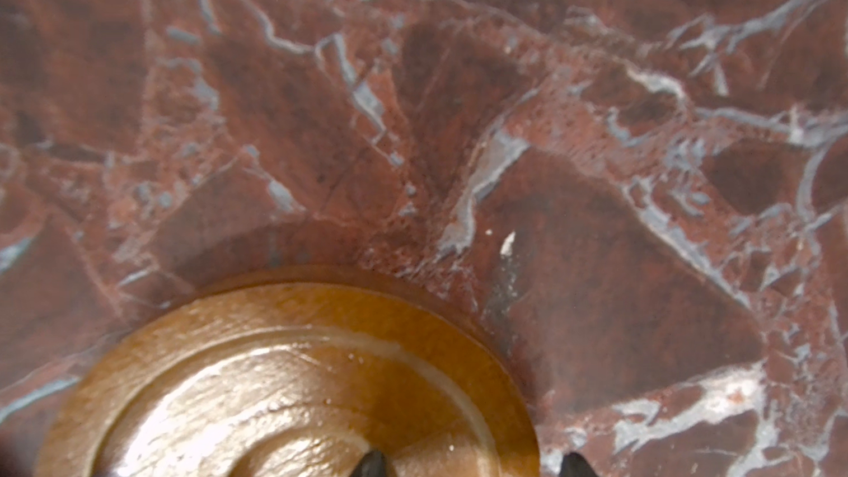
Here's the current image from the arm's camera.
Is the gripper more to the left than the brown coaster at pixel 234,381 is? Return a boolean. false
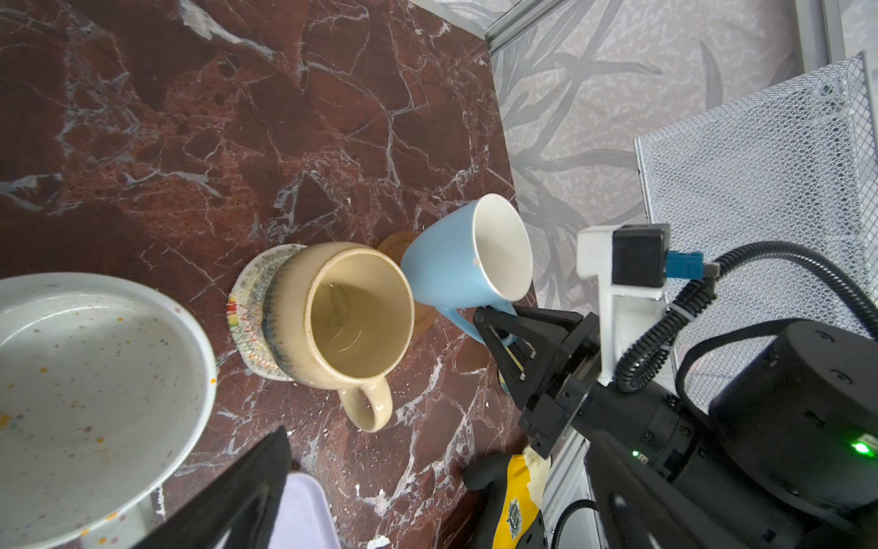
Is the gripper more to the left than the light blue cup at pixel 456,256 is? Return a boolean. true
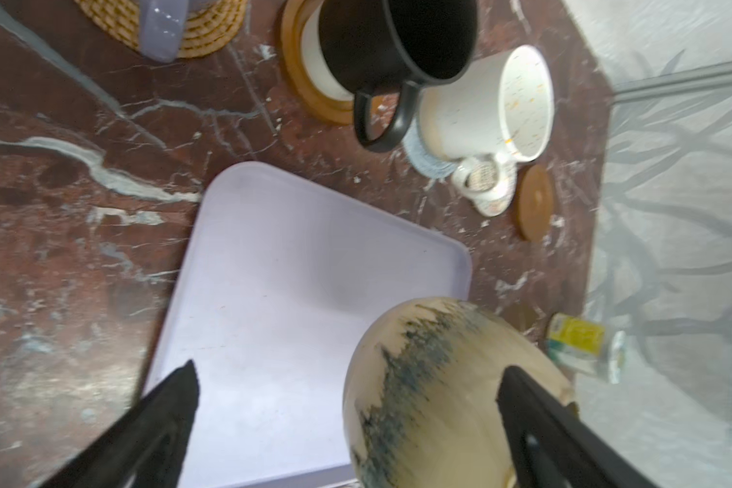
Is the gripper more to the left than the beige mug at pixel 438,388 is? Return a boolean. true
